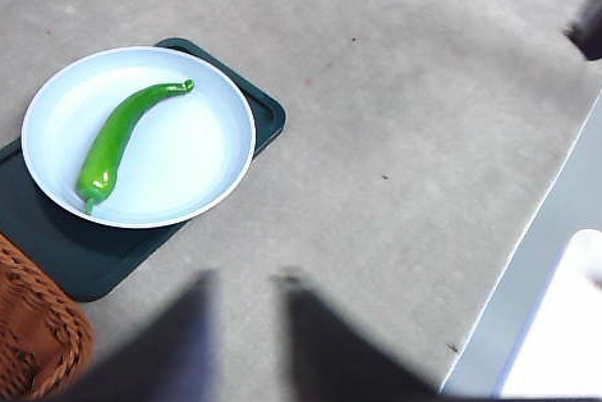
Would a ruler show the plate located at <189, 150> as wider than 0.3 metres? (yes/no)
No.
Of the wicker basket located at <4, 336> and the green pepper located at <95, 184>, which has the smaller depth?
The wicker basket.
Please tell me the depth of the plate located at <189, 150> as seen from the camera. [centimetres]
~53.7 centimetres.
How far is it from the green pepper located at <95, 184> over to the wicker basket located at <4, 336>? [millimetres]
~132 millimetres.
